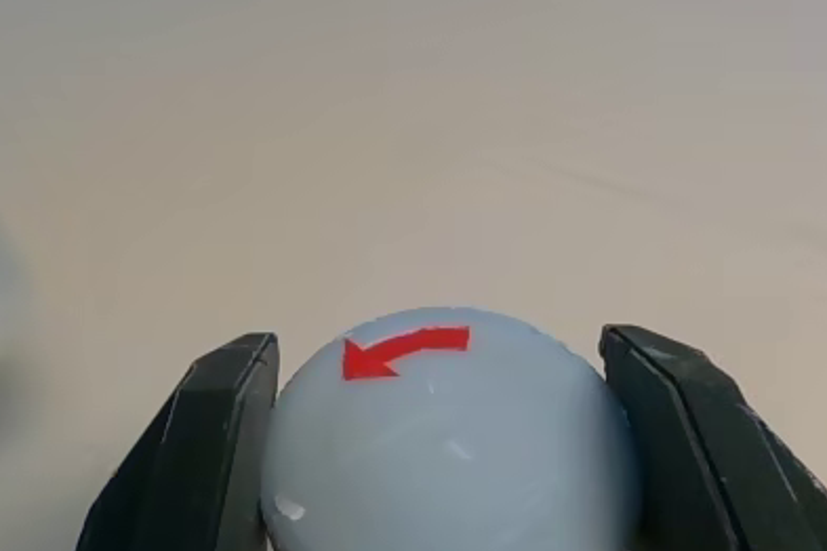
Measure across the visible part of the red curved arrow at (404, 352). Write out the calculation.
True size ≈ 1.8 cm
Edges: (342, 363), (468, 342)
Size in pixels = √((468 − 342)² + (363 − 342)²) = 128 px
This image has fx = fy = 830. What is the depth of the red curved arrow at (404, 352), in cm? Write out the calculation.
Depth = focal length × true size ÷ size in pixels = 830 × 1.8 ÷ 128 = 11.7 cm
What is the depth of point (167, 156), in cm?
47.0
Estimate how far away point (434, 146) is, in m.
0.48
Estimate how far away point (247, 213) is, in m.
0.42
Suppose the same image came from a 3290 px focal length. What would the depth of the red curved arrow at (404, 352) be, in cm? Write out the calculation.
Depth = focal length × true size ÷ size in pixels = 3290 × 1.8 ÷ 128 = 46.3 cm
